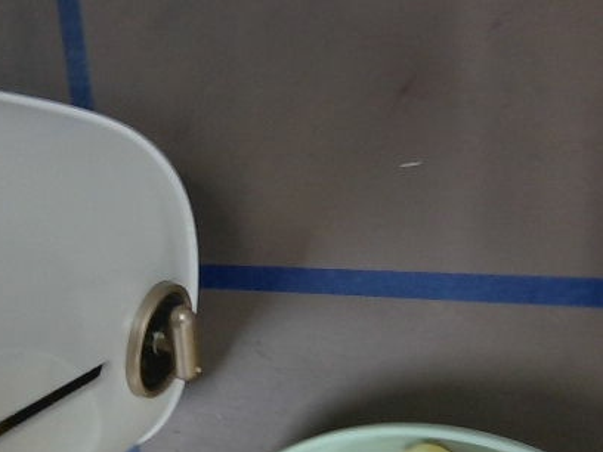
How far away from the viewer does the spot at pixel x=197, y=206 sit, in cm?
26.1 cm
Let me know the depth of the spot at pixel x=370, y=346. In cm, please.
25.3 cm
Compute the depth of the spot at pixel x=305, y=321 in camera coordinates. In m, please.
0.259 m
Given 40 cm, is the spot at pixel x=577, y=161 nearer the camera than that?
Yes
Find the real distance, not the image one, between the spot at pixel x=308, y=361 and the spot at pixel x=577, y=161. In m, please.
0.116 m
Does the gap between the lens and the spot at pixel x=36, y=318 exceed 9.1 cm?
Yes
